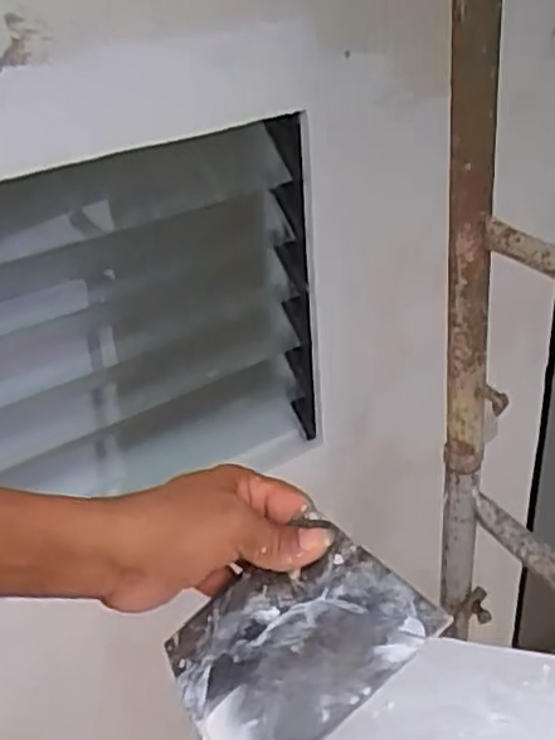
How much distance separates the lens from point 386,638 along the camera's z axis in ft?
1.35

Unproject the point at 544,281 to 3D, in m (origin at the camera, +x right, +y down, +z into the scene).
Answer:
(0.562, -0.187, 1.650)

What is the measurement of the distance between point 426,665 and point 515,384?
44.79 inches

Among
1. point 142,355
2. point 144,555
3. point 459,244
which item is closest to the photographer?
point 144,555

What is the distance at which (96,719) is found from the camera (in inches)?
57.04

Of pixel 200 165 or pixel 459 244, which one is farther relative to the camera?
pixel 200 165

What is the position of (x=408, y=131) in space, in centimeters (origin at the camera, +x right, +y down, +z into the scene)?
(19.7, -35.9, 118.9)

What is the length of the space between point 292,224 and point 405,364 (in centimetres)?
39.7

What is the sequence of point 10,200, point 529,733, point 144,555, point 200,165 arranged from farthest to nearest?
point 200,165
point 10,200
point 529,733
point 144,555

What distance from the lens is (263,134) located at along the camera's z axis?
104.4 centimetres

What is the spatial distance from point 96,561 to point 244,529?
74 millimetres

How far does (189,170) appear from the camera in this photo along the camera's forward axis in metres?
1.02

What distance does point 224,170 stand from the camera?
1.05 metres

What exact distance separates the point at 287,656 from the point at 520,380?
1465mm

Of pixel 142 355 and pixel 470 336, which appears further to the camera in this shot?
pixel 142 355

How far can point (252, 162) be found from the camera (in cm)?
106.7

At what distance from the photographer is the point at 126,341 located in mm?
1147

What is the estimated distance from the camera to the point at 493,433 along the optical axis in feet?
5.99

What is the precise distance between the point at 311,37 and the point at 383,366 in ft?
2.04

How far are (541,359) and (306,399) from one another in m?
0.68

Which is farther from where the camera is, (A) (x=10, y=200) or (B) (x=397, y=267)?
(B) (x=397, y=267)

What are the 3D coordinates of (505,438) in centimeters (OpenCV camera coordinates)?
(54.1, 16.2, 187.3)

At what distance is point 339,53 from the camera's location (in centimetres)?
104.1
